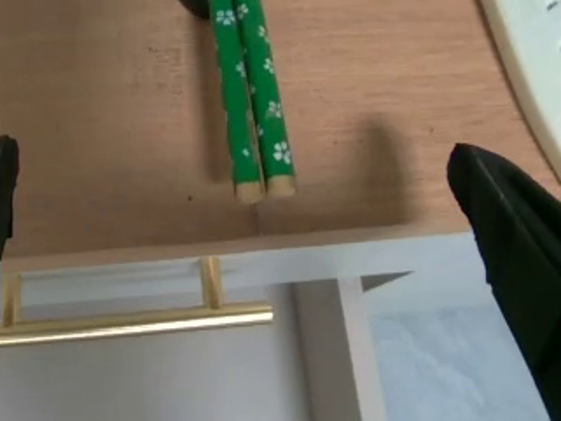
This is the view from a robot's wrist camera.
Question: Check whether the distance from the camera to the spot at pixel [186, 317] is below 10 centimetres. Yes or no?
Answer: no

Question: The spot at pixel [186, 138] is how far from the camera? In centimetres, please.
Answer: roughly 16.9 centimetres

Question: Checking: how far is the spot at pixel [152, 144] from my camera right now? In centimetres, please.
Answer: roughly 16.7 centimetres

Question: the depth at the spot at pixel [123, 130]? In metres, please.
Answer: roughly 0.166 metres

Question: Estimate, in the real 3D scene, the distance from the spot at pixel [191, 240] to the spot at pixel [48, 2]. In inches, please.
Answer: roughly 3.6 inches

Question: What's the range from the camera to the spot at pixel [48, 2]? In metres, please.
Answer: roughly 0.174 metres

